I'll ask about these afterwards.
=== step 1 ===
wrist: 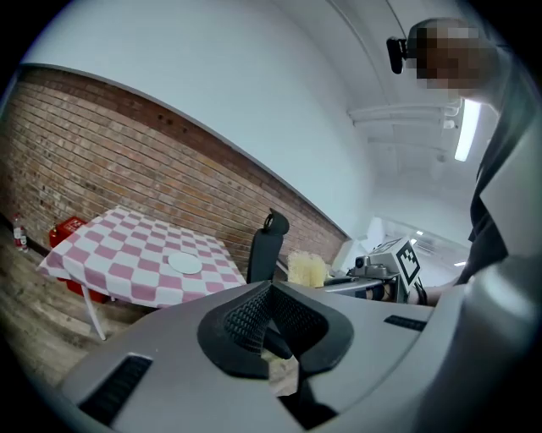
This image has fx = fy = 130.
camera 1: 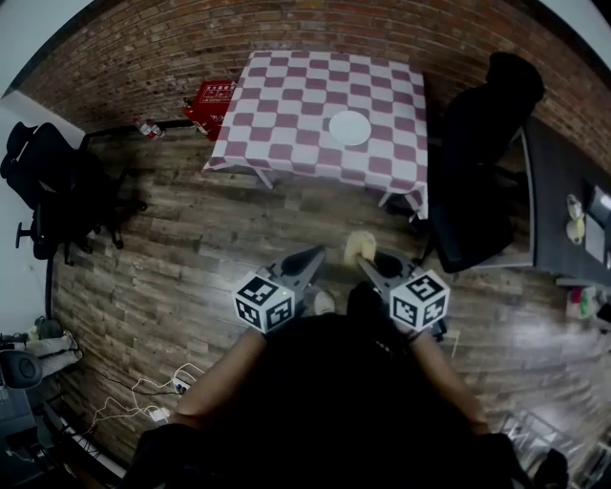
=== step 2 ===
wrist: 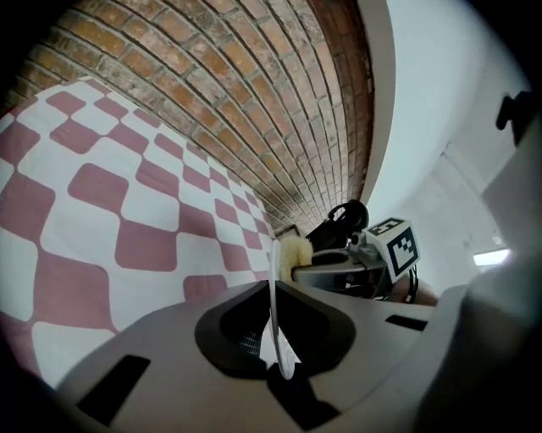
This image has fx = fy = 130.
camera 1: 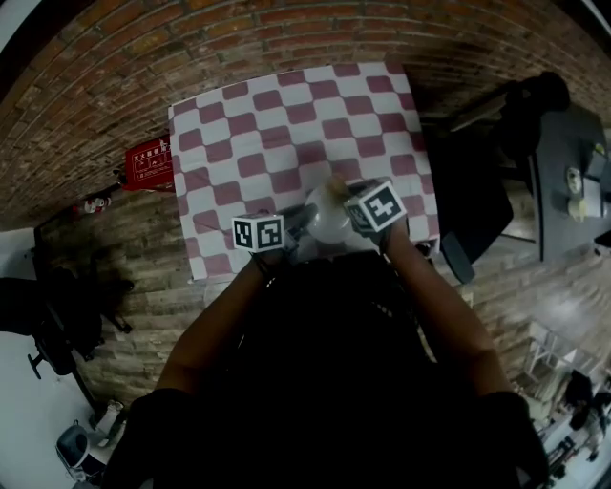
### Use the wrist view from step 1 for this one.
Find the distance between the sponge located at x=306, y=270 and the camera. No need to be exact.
roughly 15 centimeters

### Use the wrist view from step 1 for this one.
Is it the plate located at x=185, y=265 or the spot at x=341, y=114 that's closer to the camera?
the plate located at x=185, y=265

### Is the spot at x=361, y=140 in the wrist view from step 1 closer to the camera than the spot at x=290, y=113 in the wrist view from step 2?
no

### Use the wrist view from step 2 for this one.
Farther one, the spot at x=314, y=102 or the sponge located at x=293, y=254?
the spot at x=314, y=102

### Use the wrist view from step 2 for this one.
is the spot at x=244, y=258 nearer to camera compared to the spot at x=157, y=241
no

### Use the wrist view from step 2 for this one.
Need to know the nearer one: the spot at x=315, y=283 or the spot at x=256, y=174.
the spot at x=315, y=283

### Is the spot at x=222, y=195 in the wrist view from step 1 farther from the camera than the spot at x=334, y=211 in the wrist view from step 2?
yes

